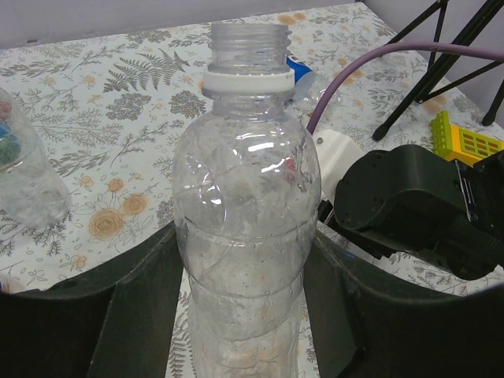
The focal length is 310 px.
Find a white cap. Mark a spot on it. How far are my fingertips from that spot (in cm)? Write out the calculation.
Where the fingertips would meet: at (242, 229), depth: about 14.9 cm
White cap: at (276, 83), depth: about 9.5 cm
Ahead = object depth - fingertip depth = 9.5 - 14.9 = -5.4 cm
Right of the fingertips: about 1.1 cm
Down from the fingertips: about -5.2 cm
Distance = sqrt(ahead^2 + right^2 + down^2) = sqrt((-5.4)^2 + 1.1^2 + (-5.2)^2) = 7.6 cm
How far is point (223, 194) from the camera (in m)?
0.098
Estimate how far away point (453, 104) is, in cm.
61.6
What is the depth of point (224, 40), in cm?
9.3
